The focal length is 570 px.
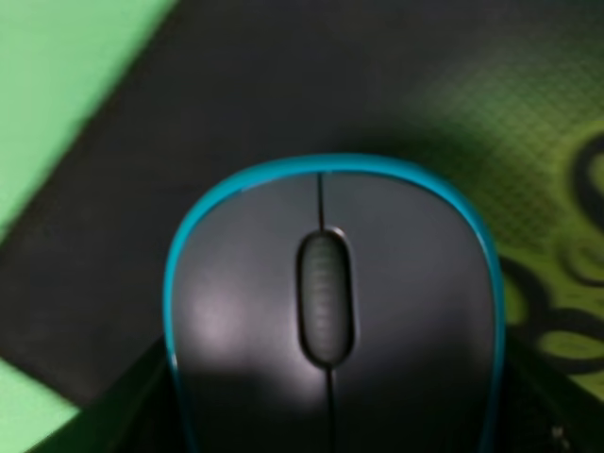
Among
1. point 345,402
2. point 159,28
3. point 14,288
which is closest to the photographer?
point 345,402

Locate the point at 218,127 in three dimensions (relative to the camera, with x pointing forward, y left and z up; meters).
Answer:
(0.150, 0.023, 0.027)

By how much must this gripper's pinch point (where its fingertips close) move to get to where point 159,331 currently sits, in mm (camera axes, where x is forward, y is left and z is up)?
(46, 47, 0)

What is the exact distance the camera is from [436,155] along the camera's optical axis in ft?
0.495

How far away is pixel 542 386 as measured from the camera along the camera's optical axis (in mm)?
96

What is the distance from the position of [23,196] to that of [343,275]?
0.358 feet

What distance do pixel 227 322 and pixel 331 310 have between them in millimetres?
16

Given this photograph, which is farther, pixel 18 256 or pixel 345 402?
pixel 18 256

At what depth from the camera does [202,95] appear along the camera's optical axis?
0.484 ft

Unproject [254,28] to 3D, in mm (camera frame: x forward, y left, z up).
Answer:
(142, 13, 50)

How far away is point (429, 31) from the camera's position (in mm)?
141

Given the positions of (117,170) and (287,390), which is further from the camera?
(117,170)

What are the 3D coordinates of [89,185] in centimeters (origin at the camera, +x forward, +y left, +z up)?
(15.5, 5.9, 1.2)

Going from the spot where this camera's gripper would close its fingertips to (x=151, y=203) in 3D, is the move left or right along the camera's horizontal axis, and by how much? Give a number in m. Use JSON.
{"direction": "left", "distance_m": 0.046}

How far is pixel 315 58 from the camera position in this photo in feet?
0.472

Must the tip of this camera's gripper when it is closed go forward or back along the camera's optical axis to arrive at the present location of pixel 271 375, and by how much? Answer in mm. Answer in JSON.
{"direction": "back", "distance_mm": 36}

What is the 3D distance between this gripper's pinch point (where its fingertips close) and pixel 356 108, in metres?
0.066

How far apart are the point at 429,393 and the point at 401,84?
84 millimetres

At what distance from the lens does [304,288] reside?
88mm

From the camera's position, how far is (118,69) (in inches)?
5.74

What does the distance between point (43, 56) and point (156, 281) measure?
0.066 m

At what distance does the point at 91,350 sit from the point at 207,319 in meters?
0.036

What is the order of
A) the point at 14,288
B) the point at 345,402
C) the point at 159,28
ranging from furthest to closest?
the point at 14,288 > the point at 159,28 > the point at 345,402

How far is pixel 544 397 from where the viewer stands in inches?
3.64

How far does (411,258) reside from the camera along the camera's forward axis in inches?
3.46

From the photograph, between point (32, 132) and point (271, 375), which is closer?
point (271, 375)
